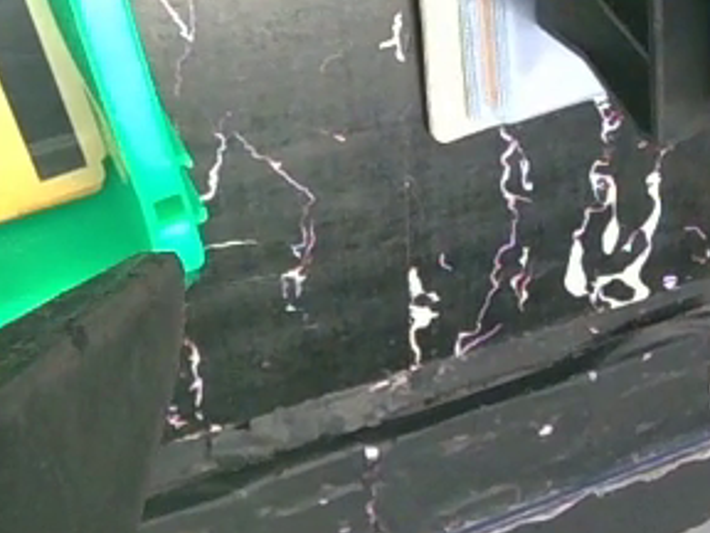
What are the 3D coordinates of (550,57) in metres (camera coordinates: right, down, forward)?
(0.063, -0.066, 0.332)

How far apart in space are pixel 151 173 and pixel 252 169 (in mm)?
101

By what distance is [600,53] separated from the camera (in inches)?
11.52

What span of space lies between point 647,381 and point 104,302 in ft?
1.201

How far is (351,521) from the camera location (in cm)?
43.5

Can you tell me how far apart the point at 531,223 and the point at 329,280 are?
0.077 metres

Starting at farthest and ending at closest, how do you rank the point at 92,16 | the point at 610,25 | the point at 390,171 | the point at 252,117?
1. the point at 390,171
2. the point at 252,117
3. the point at 610,25
4. the point at 92,16

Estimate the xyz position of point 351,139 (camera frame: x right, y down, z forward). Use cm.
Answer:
(0.0, -4.0, 33.8)

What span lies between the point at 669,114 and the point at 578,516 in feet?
0.877

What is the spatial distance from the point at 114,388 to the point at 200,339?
23.2 centimetres

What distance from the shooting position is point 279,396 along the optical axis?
384 mm

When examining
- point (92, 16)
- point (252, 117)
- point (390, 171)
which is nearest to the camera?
point (92, 16)

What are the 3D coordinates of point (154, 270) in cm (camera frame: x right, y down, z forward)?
(-2.6, 0.0, 14.4)

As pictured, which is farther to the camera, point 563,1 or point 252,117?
point 252,117

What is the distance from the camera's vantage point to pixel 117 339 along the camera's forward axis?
13.0cm

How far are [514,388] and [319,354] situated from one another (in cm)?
9.2

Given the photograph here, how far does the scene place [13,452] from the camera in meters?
0.104

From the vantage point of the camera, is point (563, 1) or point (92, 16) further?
point (563, 1)

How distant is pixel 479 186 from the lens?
36.6cm

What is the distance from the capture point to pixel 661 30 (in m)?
0.243

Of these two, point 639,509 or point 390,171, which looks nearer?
point 390,171

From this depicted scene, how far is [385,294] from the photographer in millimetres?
377

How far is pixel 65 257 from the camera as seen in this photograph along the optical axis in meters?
0.290
